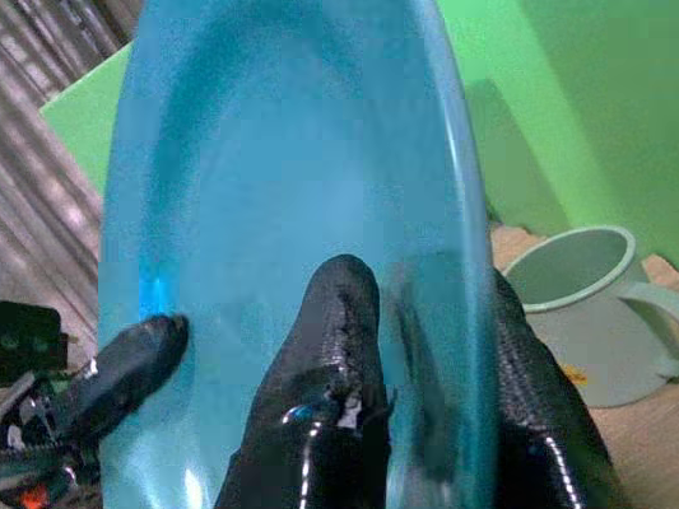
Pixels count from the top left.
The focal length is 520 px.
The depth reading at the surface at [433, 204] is 2.6 inches.
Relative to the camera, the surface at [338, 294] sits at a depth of 3.1 inches.
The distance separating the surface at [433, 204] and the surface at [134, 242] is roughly 7.7 inches.
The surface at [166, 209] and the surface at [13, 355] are 4.8 inches apart.
